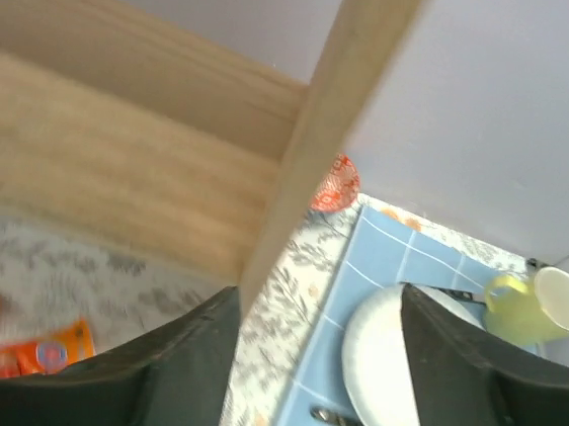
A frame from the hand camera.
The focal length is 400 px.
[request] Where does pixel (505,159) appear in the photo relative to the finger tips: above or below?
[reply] Above.
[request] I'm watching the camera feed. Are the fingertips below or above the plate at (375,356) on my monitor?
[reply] Above.
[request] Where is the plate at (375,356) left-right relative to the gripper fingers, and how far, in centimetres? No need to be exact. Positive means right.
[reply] 6
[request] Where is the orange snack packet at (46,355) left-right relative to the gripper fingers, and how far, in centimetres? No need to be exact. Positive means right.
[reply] -24
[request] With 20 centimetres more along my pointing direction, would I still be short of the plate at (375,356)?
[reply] No.
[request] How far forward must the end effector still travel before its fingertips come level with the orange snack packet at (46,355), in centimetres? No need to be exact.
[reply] 6
